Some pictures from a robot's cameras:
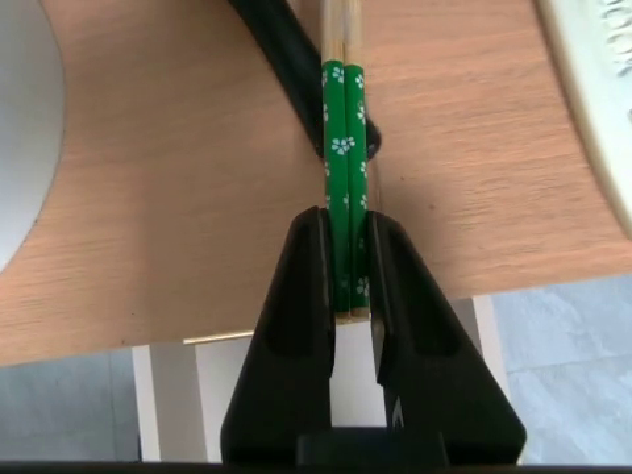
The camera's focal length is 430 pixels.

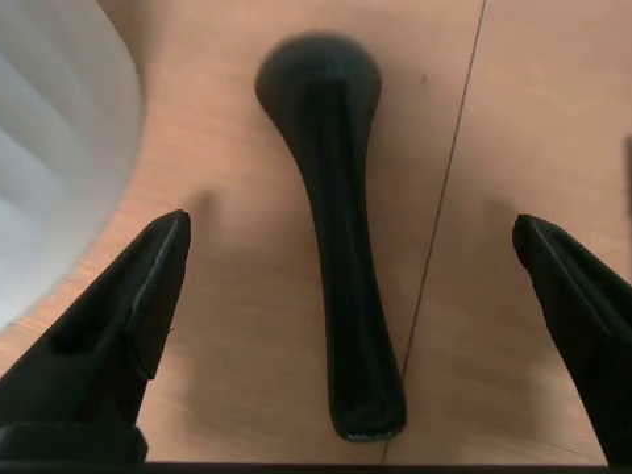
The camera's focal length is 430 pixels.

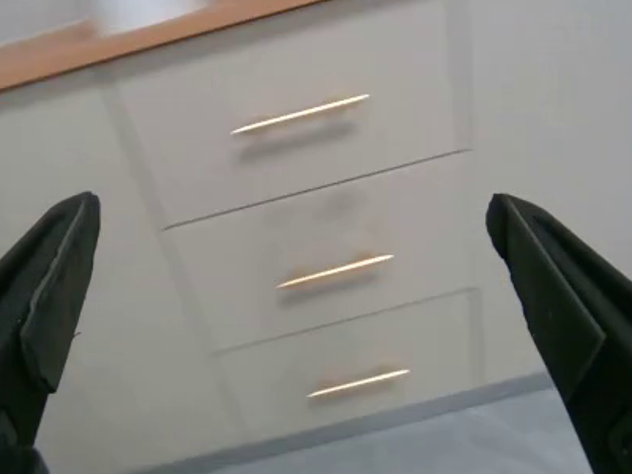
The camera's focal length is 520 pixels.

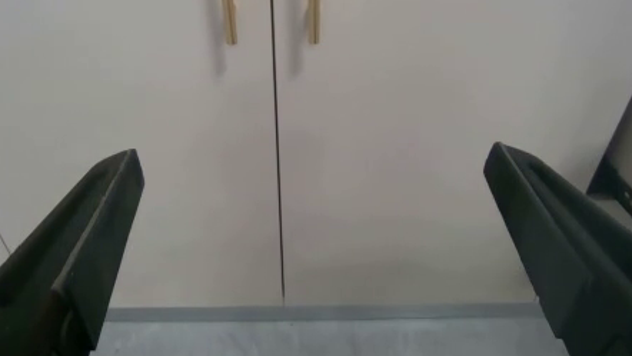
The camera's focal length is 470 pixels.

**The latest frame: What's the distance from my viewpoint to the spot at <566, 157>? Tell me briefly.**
It's about 0.607 meters away.

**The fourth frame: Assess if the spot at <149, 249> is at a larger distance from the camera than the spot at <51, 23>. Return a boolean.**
True

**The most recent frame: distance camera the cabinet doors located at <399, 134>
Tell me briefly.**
0.571 meters or so.

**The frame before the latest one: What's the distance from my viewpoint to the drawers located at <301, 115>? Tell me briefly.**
Its depth is about 0.634 meters.

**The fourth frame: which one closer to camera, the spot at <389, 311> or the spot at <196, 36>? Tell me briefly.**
The spot at <196, 36> is closer to the camera.

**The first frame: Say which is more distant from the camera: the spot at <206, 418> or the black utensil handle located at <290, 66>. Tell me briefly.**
The spot at <206, 418> is the farther one.

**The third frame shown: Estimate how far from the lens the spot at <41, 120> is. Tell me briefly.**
Estimated at 0.571 meters.

